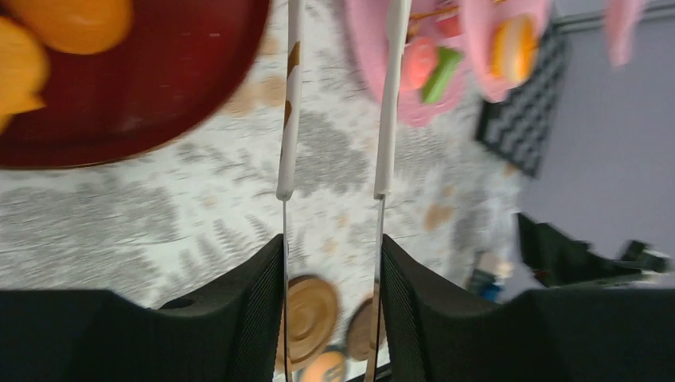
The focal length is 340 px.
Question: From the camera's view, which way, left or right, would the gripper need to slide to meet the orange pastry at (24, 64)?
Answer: left

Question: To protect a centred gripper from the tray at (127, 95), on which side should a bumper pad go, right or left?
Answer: left

